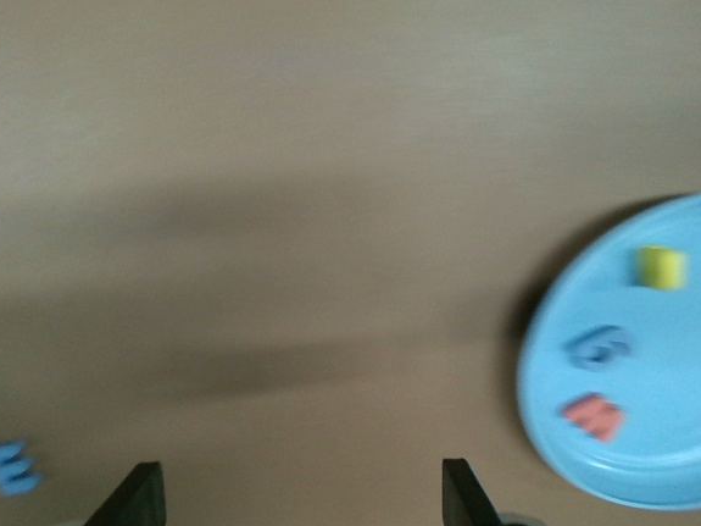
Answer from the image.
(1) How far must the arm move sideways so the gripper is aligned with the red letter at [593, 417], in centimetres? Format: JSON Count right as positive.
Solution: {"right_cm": 17.4}
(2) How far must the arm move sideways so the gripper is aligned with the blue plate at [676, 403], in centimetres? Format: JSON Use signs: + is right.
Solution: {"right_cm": 22.6}
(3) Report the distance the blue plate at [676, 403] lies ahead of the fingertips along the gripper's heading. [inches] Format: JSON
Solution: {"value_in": 5.0}
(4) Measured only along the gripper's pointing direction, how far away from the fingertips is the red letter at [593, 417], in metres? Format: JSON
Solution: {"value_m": 0.126}
